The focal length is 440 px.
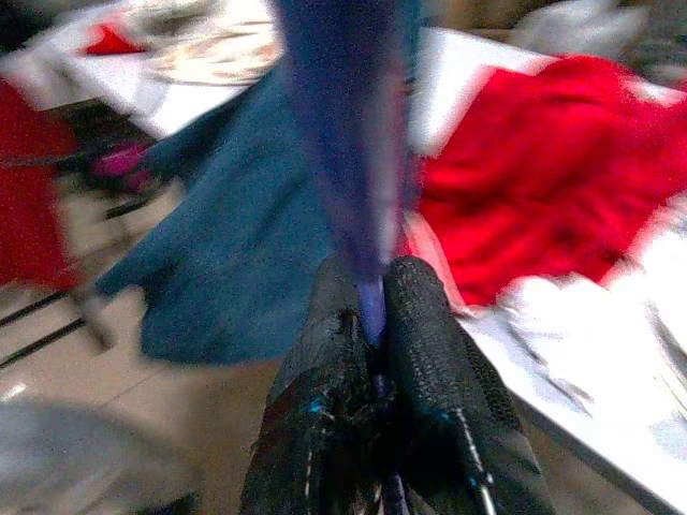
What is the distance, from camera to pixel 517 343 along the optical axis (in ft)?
0.976

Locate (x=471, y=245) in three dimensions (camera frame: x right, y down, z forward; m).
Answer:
(0.098, -0.007, 0.335)

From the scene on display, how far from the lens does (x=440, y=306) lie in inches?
2.85

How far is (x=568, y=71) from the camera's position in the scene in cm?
35.6

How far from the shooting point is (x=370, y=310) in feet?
0.236

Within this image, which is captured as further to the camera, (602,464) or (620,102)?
(620,102)

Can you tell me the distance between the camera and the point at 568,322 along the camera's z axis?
26.9cm

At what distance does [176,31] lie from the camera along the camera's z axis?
0.727 m

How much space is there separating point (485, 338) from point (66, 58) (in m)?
0.824

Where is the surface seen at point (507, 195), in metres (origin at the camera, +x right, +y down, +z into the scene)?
(0.129, -0.046, 0.346)

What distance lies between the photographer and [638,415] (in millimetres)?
256

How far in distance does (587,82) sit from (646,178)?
92 millimetres

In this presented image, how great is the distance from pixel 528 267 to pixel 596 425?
0.355 ft

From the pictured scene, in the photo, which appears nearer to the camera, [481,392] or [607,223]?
[481,392]

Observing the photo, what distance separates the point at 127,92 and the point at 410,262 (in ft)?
2.229

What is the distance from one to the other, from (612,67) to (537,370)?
25.1cm

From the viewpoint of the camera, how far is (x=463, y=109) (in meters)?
0.404

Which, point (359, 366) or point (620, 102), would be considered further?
point (620, 102)

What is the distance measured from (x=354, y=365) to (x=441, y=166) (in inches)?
13.52

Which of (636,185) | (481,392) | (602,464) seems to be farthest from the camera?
(636,185)

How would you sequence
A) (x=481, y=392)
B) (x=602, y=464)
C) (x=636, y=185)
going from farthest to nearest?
(x=636, y=185) → (x=602, y=464) → (x=481, y=392)

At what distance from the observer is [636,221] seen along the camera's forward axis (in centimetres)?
31.1

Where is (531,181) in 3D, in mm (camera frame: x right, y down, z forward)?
(146, -56, 339)
